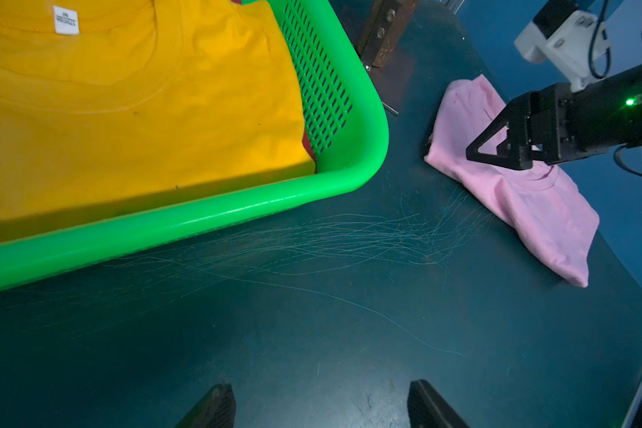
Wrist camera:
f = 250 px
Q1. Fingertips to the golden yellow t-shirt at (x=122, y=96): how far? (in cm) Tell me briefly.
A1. The golden yellow t-shirt at (x=122, y=96) sits 23.8 centimeters from the gripper's fingertips.

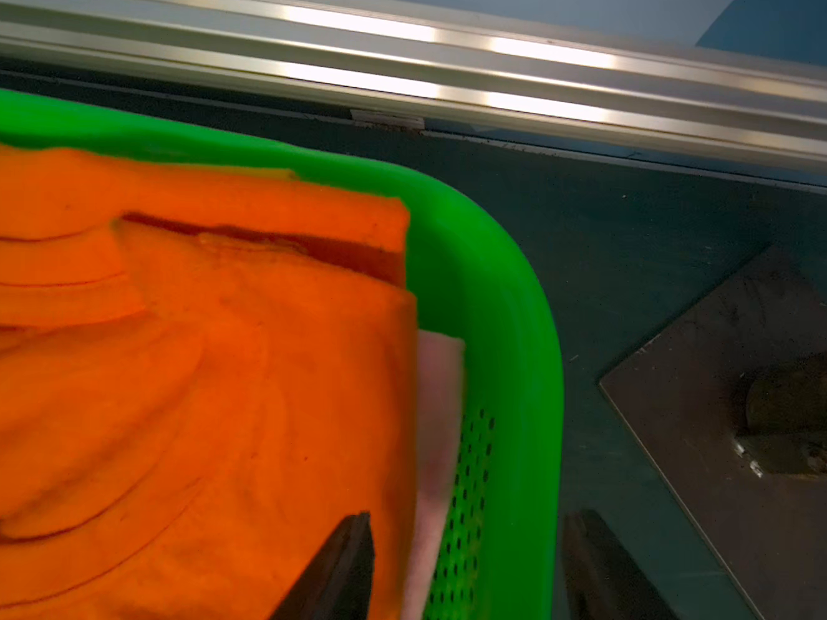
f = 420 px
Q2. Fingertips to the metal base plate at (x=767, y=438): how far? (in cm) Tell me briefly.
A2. The metal base plate at (x=767, y=438) sits 17.9 centimeters from the gripper's fingertips.

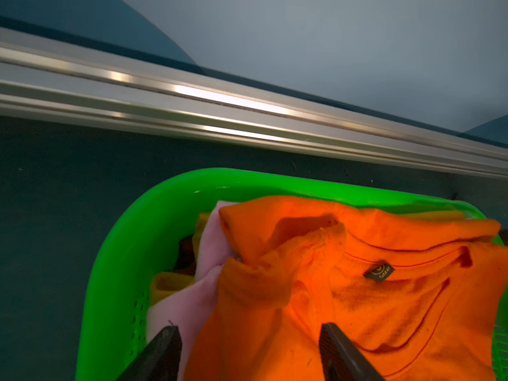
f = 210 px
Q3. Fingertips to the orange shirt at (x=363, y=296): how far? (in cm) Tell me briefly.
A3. The orange shirt at (x=363, y=296) sits 12.2 centimeters from the gripper's fingertips.

